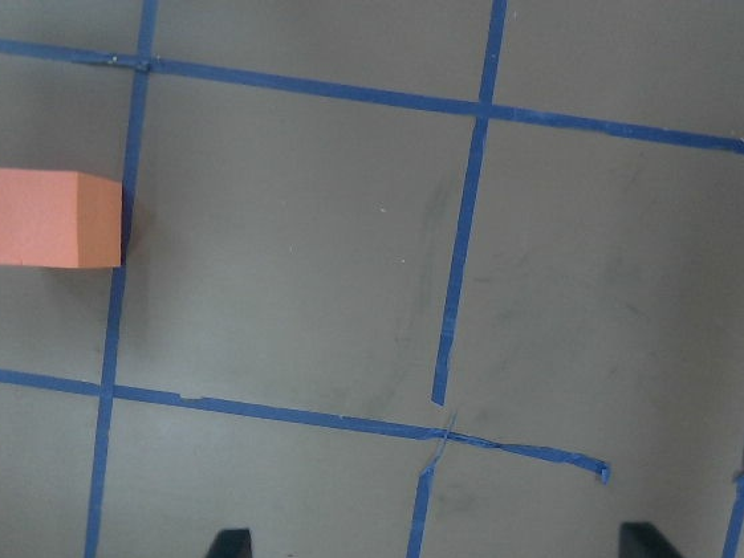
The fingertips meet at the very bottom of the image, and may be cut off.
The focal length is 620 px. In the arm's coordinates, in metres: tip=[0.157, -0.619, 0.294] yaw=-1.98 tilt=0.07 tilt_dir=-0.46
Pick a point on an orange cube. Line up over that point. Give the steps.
Orange cube: pixel (48, 218)
Spot straight below the gripper: (405, 384)
Error right in the image ≈ -0.223 m
Error up in the image ≈ 0.119 m
Image right, in the arm's axes = (cos(yaw), sin(yaw)) = (cos(-1.98), sin(-1.98)) = (-0.398, -0.917)
Image up, in the arm's axes = (-sin(yaw), cos(yaw)) = (0.917, -0.398)
Move = error right × image right + error up × image up = -0.223 × (-0.398, -0.917) + 0.119 × (0.917, -0.398) = (0.198, 0.157) m
Goal = tip + move = (0.157, -0.619) + (0.198, 0.157) = (0.355, -0.462) m
Length of the move = √(0.198² + 0.157²) = 0.253 m
Lined up already (within 0.02 m)? 0.253 ≥ 0.02, so no
